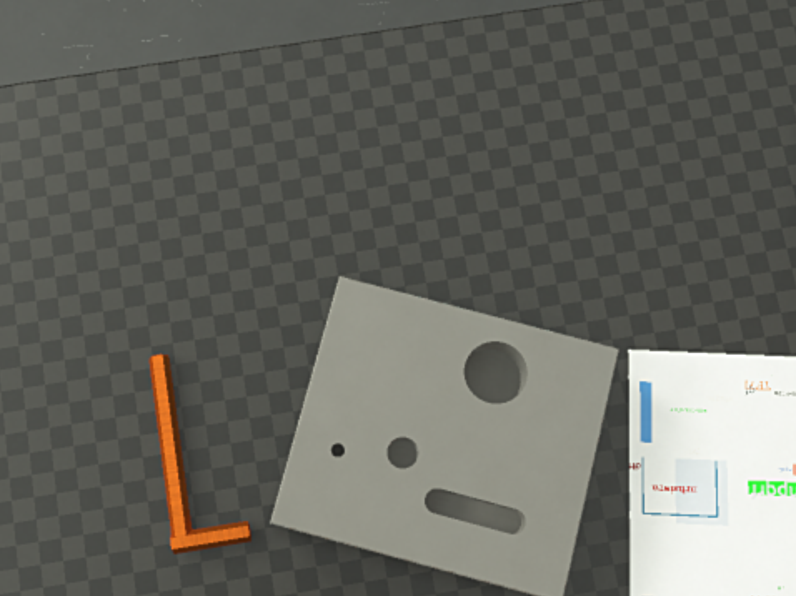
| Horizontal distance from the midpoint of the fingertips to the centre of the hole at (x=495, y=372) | 3.2 in |
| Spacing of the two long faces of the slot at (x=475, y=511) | 0.3 in |
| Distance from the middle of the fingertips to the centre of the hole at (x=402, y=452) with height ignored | 1.7 in |
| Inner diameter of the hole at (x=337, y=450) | 0.2 in |
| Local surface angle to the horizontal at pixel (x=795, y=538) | 0 degrees |
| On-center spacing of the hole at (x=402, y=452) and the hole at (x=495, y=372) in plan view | 1.7 in |
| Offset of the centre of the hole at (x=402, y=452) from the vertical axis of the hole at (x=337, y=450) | 0.9 in |
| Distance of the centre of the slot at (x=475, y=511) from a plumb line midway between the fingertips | 1.5 in |
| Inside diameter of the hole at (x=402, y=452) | 0.4 in |
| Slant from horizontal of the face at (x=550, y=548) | 0 degrees |
